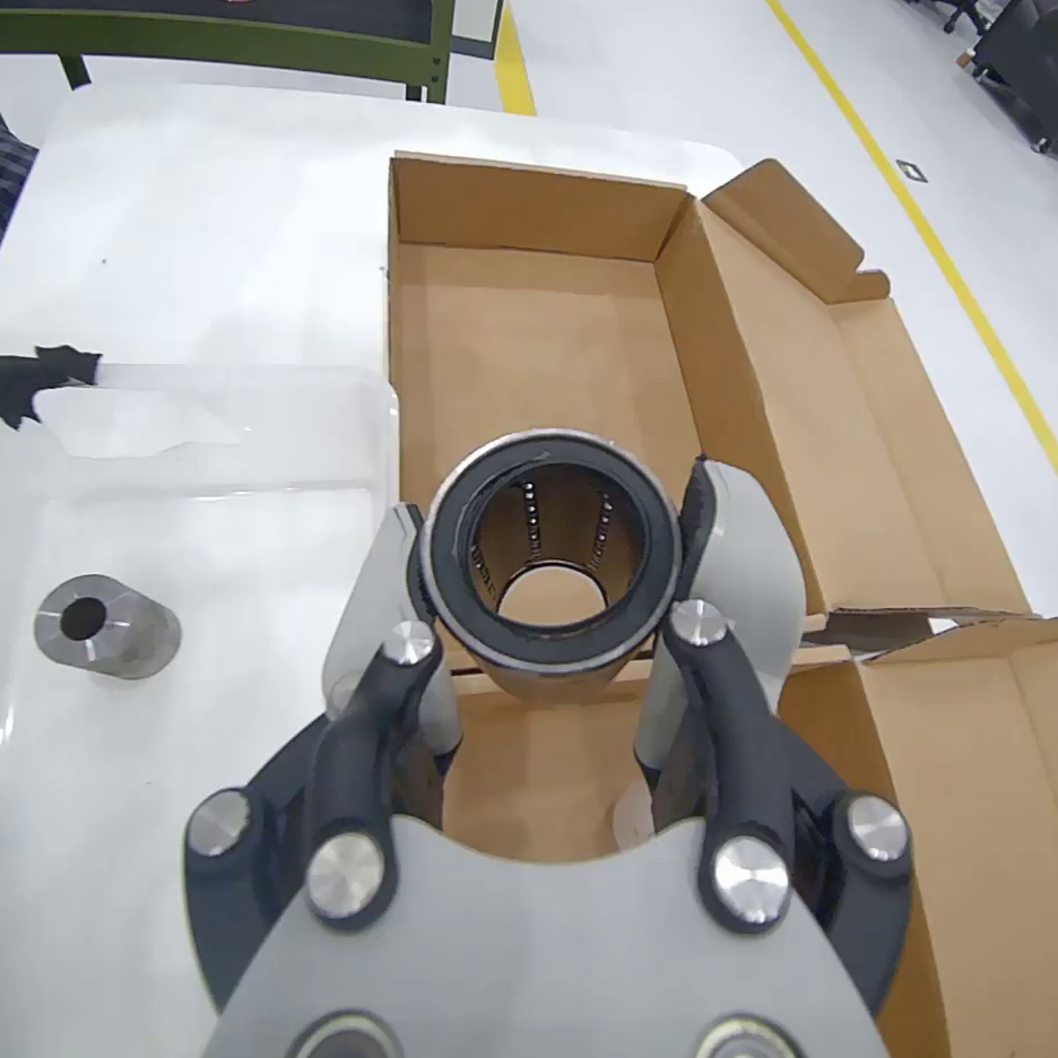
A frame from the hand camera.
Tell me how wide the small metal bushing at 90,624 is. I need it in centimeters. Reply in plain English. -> The small metal bushing at 90,624 is roughly 3.8 cm across.
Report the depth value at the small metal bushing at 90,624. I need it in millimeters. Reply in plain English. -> The estimated depth of the small metal bushing at 90,624 from the camera is 223 mm.
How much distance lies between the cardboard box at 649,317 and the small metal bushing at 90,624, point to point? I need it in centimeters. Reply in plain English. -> A straight line from the cardboard box at 649,317 to the small metal bushing at 90,624 would be 38.3 cm long.
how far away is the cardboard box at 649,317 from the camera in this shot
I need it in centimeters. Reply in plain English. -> The distance from the camera to the cardboard box at 649,317 is 41.6 cm.
